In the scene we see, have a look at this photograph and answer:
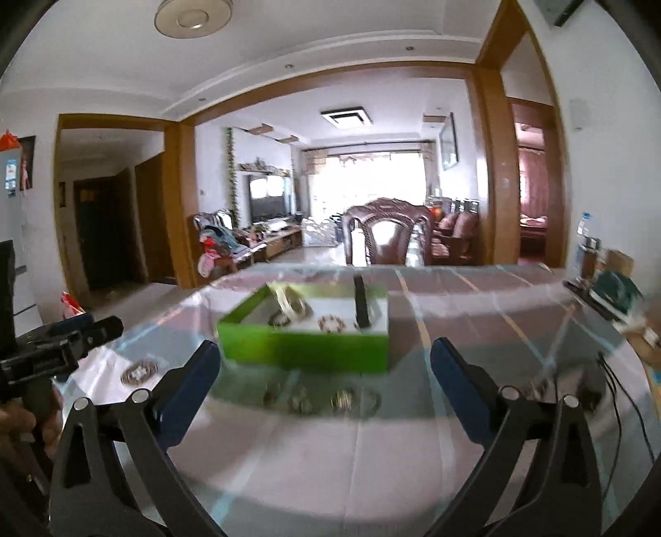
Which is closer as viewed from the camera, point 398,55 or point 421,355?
point 421,355

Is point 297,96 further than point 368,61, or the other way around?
point 297,96

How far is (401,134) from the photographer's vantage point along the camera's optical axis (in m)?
5.054

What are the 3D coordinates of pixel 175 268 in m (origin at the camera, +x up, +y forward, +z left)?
(0.006, 3.200, 2.181)

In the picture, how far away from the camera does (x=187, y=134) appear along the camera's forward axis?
2.802 metres

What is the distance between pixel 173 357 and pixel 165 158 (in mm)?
3515

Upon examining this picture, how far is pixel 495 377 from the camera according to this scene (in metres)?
0.291

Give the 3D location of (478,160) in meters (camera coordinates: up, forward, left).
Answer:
(1.072, 2.029, -1.497)

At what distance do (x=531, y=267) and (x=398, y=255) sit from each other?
2.013 ft

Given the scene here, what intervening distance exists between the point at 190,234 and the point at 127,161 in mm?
2145

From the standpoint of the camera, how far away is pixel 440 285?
67.2cm

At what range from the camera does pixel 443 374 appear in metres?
0.094

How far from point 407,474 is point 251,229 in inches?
161.46

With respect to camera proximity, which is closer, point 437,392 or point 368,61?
point 437,392

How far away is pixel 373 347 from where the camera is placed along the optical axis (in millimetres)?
333

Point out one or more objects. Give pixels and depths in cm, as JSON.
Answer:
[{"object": "green box", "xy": [306, 343], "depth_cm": 35.3}]

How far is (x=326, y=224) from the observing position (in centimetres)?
522.3

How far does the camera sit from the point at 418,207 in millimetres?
1109
